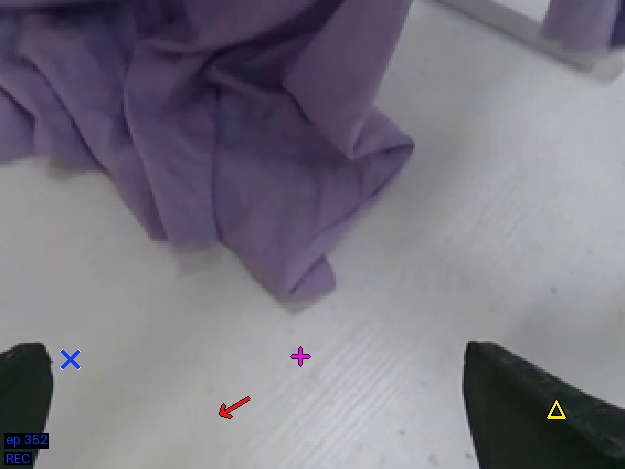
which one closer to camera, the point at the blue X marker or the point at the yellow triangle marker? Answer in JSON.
{"answer": "point at the yellow triangle marker"}
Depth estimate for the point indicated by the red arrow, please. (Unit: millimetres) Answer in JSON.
{"answer_mm": 363}
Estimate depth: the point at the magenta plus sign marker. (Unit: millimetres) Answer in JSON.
{"answer_mm": 377}
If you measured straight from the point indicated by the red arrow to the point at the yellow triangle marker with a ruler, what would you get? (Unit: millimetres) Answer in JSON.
{"answer_mm": 284}
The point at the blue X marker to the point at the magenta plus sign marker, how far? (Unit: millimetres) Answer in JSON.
{"answer_mm": 132}
